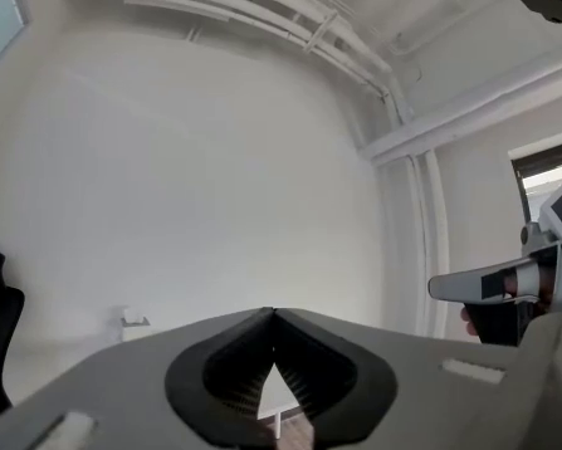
1. Would pixel (103,234) be farther from the viewpoint than pixel (313,185)? (Y/N)
N
2. I'm trying to figure out if pixel (303,132) or pixel (120,170) is closer to the camera. Which?
pixel (120,170)
3. Is the gap between the camera and pixel (282,201) smaller than 630mm? (Y/N)
N
